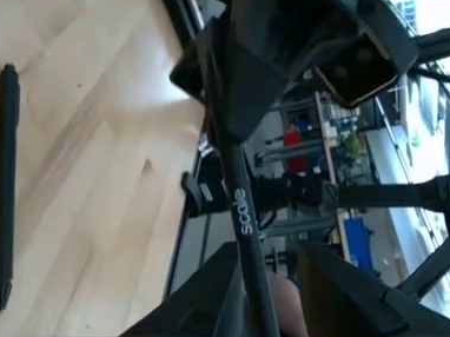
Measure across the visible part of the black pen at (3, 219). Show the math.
Physical size ≈ 14.1 cm
Edges: (0, 311), (9, 64)
Apparent size = sqrt((9 - 0)^2 + (311 - 64)^2) = 247 px
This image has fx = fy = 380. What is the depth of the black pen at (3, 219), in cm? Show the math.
Distance from the camera = focal length * physical size / apparent size = 380 * 14.1 / 247 = 21.7 cm
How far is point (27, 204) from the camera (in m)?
0.23
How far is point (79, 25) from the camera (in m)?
0.31
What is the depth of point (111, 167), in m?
0.32
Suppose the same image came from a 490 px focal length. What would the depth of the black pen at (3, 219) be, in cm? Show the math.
Distance from the camera = focal length * physical size / apparent size = 490 * 14.1 / 247 = 28.0 cm
